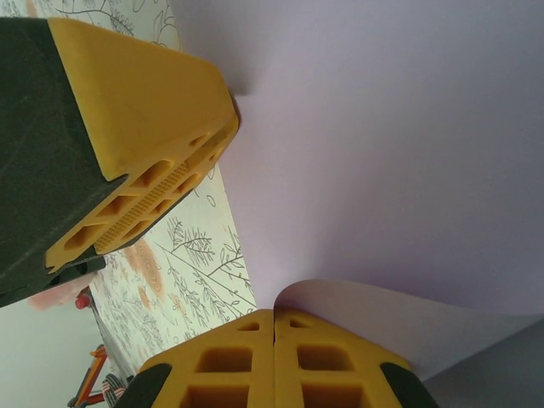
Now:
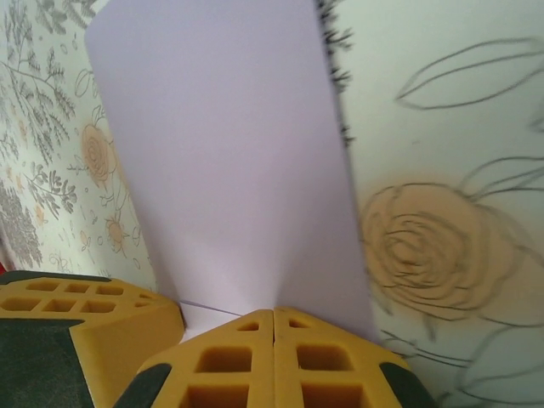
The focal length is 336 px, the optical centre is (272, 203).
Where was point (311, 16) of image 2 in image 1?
out of view
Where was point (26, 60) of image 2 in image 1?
out of view
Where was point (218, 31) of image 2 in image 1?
out of view
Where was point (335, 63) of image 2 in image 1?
out of view
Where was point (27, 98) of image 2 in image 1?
hidden
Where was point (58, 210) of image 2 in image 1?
hidden
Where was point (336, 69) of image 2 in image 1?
out of view
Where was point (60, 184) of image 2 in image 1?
hidden
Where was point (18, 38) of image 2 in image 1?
out of view
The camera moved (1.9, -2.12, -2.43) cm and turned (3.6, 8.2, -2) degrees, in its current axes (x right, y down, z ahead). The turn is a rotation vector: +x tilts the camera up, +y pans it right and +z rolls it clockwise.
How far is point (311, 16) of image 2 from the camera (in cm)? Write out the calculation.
Same point in image 1: out of view, so can't triangulate
Depth ≈ 6.6 cm
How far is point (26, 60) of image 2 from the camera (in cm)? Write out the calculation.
Same point in image 1: out of view, so can't triangulate
Depth ≈ 18.9 cm
